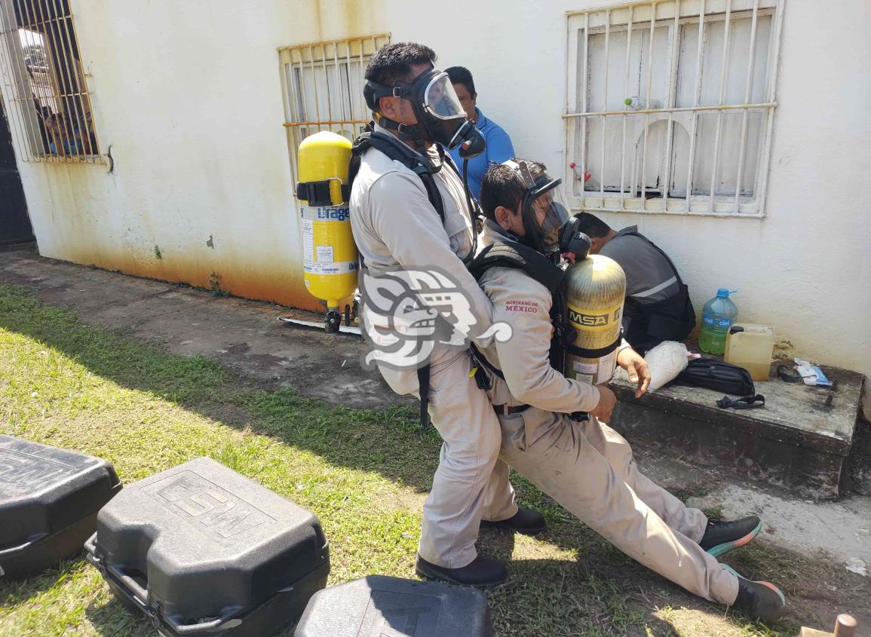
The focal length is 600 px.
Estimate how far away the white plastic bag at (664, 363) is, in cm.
350.4
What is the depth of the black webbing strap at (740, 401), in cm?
326.4
